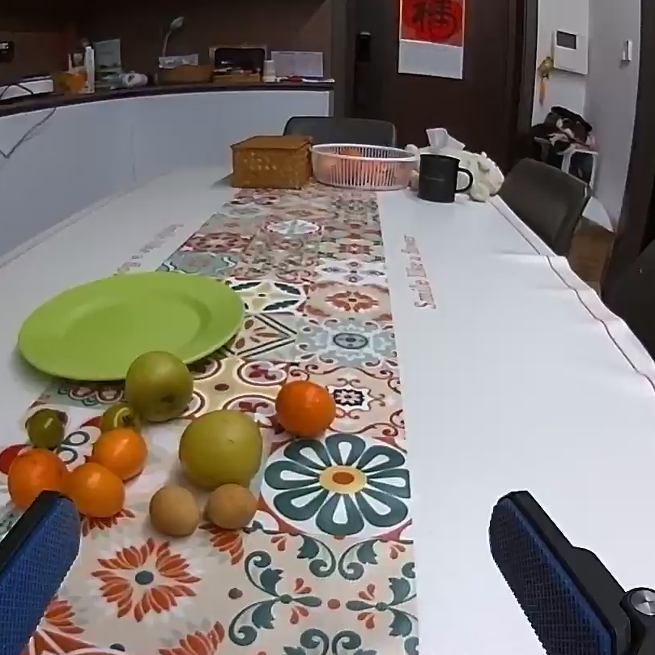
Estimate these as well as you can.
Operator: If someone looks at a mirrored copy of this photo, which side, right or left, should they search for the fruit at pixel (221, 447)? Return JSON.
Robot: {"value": "right"}
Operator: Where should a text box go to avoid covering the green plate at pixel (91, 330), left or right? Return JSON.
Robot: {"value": "right"}
